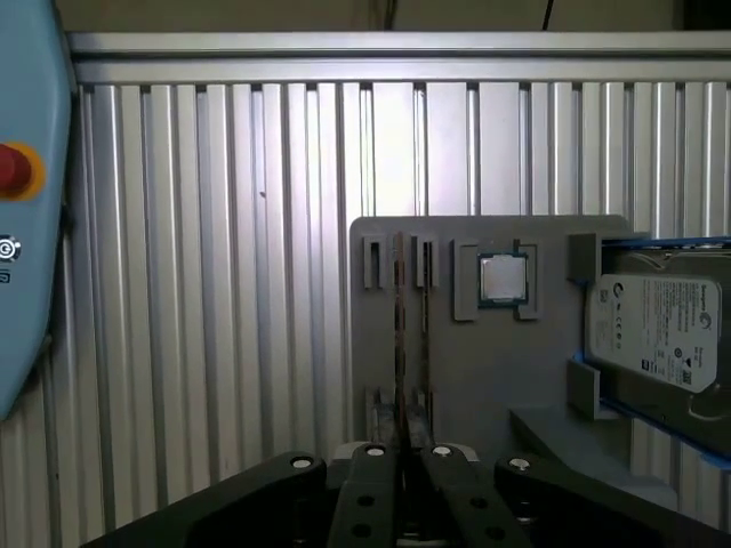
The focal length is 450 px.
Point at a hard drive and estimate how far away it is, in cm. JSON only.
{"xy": [658, 314], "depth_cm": 25.2}
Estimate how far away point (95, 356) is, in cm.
32.8
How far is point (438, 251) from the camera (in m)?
0.31
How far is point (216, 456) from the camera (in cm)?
33.4
